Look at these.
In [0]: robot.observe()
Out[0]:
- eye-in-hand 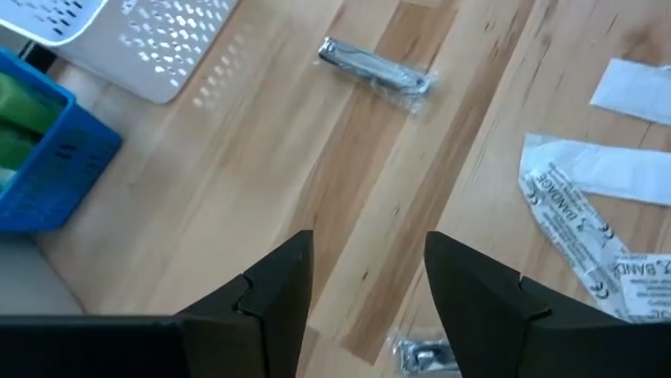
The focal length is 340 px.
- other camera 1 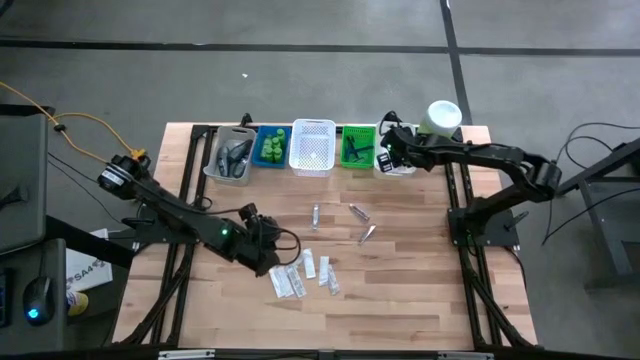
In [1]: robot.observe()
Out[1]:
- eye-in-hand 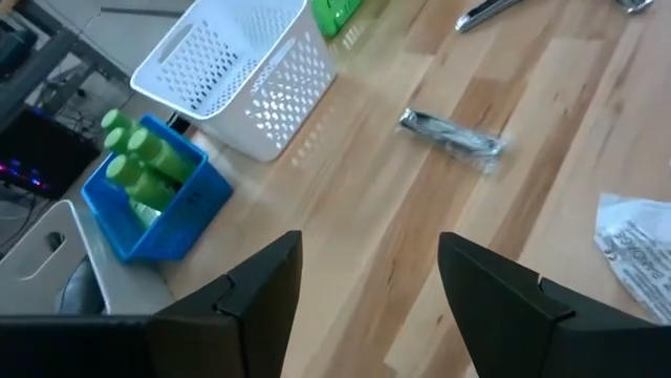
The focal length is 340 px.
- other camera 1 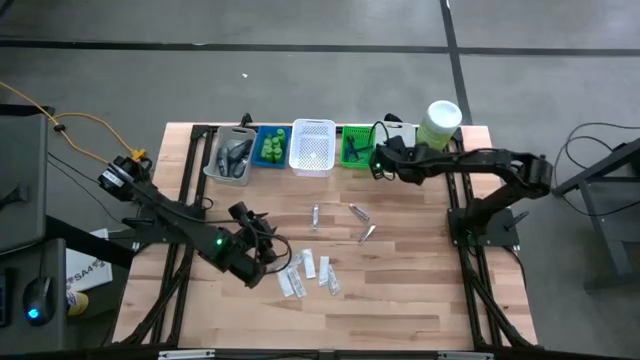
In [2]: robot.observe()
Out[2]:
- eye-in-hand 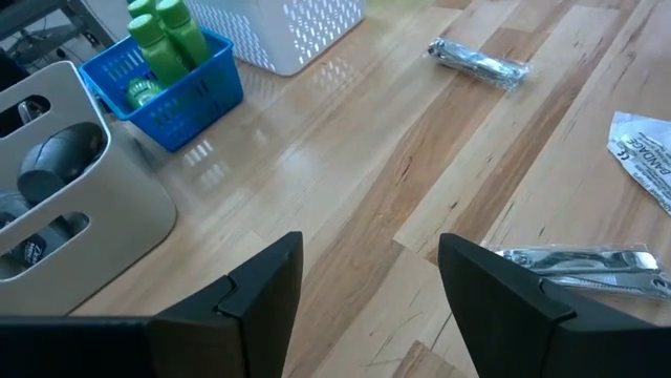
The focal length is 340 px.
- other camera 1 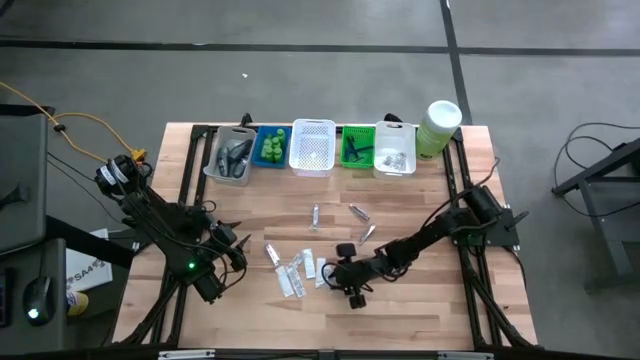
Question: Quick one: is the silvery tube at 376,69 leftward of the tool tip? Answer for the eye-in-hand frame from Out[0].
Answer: No

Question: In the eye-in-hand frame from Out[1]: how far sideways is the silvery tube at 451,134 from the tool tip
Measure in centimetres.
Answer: right 7.5

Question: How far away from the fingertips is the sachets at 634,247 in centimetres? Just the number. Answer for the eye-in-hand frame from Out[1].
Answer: 17.0

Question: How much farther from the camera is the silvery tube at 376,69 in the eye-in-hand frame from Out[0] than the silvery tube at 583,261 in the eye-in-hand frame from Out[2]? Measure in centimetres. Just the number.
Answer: 5.5

